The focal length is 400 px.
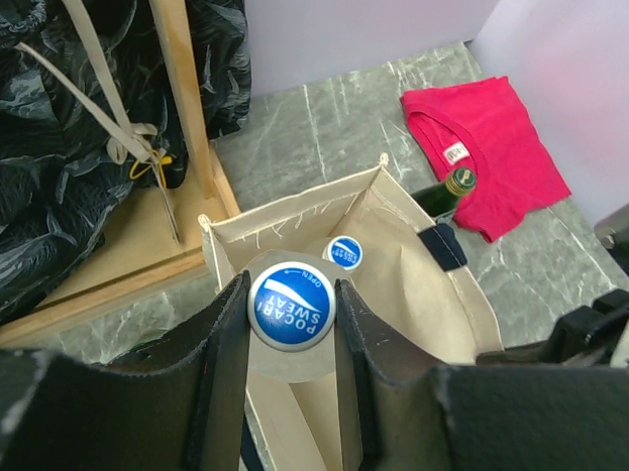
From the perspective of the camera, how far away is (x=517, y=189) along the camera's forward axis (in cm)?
61.0

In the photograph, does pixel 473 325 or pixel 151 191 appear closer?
pixel 473 325

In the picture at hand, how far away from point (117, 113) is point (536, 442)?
379 millimetres

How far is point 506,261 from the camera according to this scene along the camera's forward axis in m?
0.59

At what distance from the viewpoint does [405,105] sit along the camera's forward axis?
0.63 m

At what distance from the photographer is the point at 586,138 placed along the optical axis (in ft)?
2.04

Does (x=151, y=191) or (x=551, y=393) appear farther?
(x=151, y=191)

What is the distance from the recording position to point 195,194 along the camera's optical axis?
53.3cm

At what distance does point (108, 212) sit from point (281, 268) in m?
0.32

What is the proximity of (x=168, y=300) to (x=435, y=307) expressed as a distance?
32.7 centimetres

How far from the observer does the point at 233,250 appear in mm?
288

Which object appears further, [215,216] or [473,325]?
[215,216]

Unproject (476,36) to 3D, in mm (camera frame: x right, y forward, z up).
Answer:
(302, 737, 372)

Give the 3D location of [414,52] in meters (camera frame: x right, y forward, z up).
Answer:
(0.176, 0.696, 0.322)

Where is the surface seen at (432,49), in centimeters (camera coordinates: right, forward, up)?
(21.2, 70.9, 33.3)

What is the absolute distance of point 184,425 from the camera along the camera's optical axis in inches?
2.68

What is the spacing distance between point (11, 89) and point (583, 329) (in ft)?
1.15

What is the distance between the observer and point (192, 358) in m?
0.07

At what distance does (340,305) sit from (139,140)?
33.9 centimetres

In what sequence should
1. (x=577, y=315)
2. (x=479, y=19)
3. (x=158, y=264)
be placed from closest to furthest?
(x=577, y=315) < (x=158, y=264) < (x=479, y=19)

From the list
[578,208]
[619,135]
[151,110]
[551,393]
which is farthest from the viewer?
[578,208]

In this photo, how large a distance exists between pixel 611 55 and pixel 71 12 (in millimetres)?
655

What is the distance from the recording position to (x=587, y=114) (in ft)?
1.99
